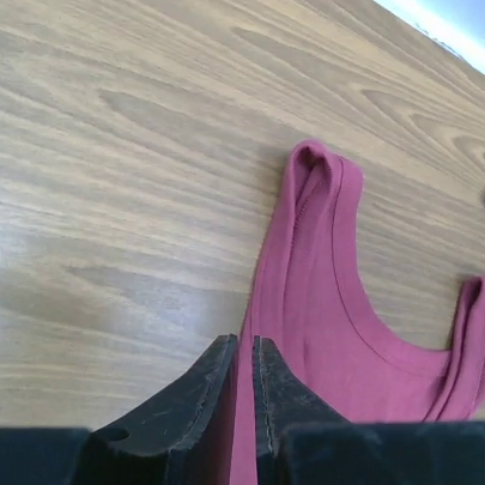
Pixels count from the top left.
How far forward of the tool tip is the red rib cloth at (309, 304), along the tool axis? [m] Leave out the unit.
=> 0.106
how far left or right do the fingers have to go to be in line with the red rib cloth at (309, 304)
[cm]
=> 3.6 to the right
